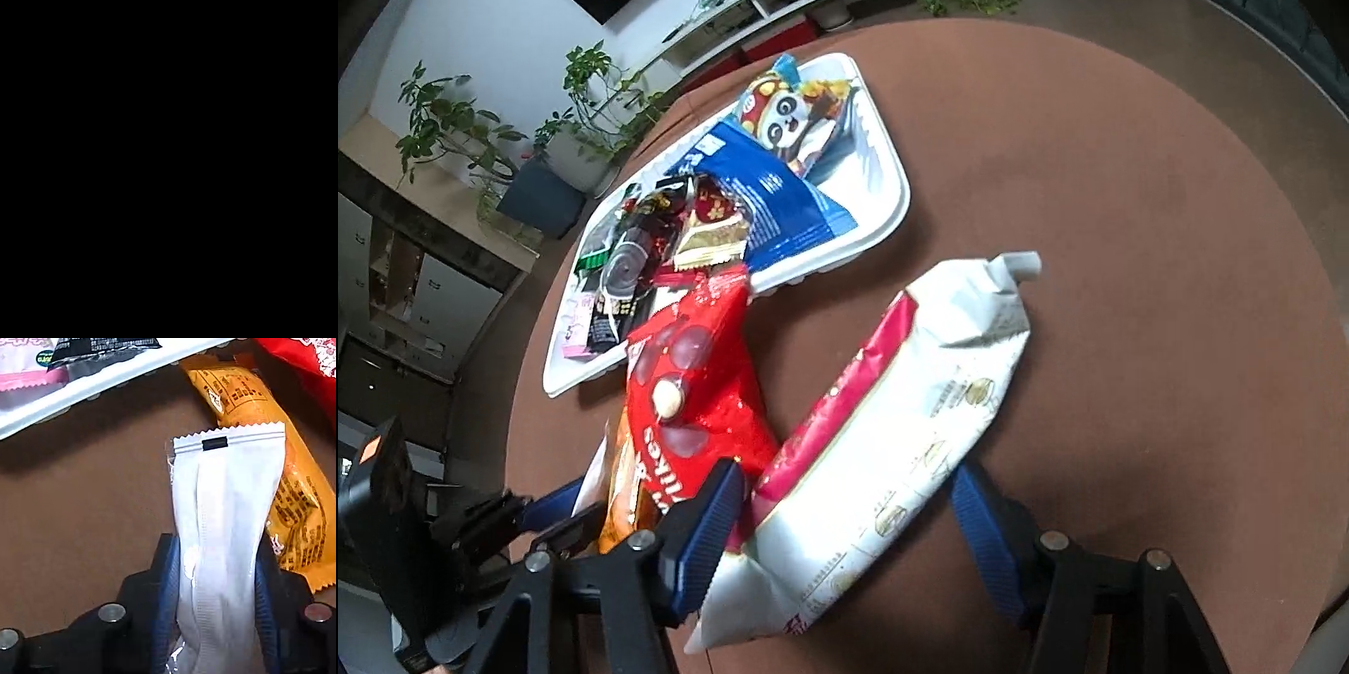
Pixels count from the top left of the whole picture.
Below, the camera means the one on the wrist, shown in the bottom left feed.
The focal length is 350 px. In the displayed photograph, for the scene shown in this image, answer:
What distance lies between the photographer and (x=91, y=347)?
0.14m

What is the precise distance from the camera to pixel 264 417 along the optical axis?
0.431ft

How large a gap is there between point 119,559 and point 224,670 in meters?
0.06

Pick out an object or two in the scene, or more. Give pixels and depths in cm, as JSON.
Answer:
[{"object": "orange packet", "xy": [299, 489], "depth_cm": 12.1}]

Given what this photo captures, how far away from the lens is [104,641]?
72mm

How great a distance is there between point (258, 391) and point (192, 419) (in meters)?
0.03

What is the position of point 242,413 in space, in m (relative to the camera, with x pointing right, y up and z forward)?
(0.029, 0.036, 0.134)

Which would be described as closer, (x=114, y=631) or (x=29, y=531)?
(x=114, y=631)

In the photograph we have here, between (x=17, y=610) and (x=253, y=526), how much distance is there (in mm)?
96

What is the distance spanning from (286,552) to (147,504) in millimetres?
57

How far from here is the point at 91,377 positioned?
13.0 centimetres

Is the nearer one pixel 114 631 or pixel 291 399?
pixel 114 631

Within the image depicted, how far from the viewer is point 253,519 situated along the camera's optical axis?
10.3cm

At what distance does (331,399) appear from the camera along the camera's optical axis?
4.99 inches

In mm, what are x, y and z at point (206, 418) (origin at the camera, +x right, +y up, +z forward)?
(17, 39, 154)

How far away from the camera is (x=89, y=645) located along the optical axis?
0.228 feet

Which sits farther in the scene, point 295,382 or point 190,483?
point 295,382

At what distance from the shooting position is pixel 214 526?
0.10 meters
